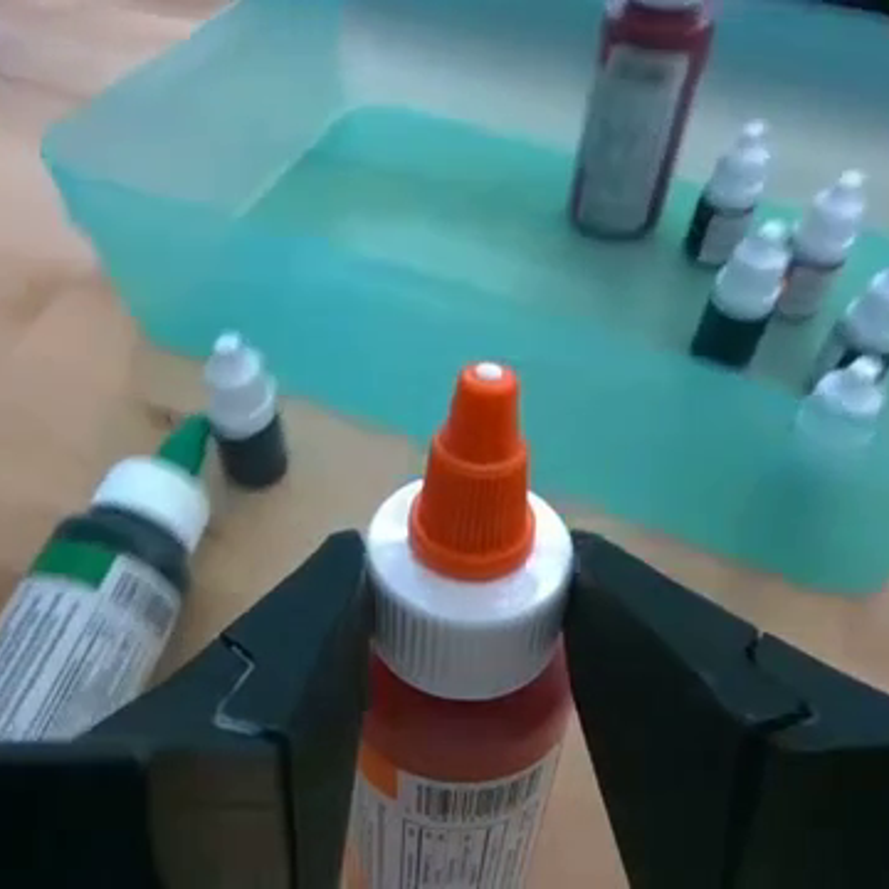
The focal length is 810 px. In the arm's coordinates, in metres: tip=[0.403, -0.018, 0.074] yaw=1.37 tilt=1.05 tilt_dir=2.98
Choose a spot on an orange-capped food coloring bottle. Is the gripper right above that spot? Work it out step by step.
Orange-capped food coloring bottle: at (465, 542)
Going straight down, the gripper lands at: (485, 580)
Offset right in the picture ≈ -0.003 m
Offset up in the picture ≈ -0.004 m
Picture right, in the arm's axes = (cos(yaw), sin(yaw)) = (cos(1.37), sin(1.37)) = (0.199, 0.980)
Picture up, in the arm's axes = (-sin(yaw), cos(yaw)) = (-0.980, 0.199)
Move = offset right * picture right + offset up * picture up = -0.003 * (0.199, 0.980) + (-0.004) * (-0.980, 0.199) = (0.003, -0.004) m
Goal = tip + move = (0.403, -0.018) + (0.003, -0.004) = (0.406, -0.022) m
Length of the move = sqrt(0.003^2 + (-0.004)^2) = 0.005 m
Lined up (within 0.02 m)? 0.005 < 0.02, so yes
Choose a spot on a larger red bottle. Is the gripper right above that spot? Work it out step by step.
Larger red bottle: at (613, 218)
Going straight down, the gripper lands at: (485, 580)
Offset right in the picture ≈ 0.057 m
Offset up in the picture ≈ 0.191 m
Picture right, in the arm's axes = (cos(yaw), sin(yaw)) = (cos(1.37), sin(1.37)) = (0.199, 0.980)
Picture up, in the arm's axes = (-sin(yaw), cos(yaw)) = (-0.980, 0.199)
Move = offset right * picture right + offset up * picture up = 0.057 * (0.199, 0.980) + 0.191 * (-0.980, 0.199) = (-0.176, 0.094) m
Goal = tip + move = (0.403, -0.018) + (-0.176, 0.094) = (0.227, 0.076) m
Length of the move = sqrt((-0.176)^2 + 0.094^2) = 0.200 m
Lined up (within 0.02 m)? 0.200 >= 0.02, so no
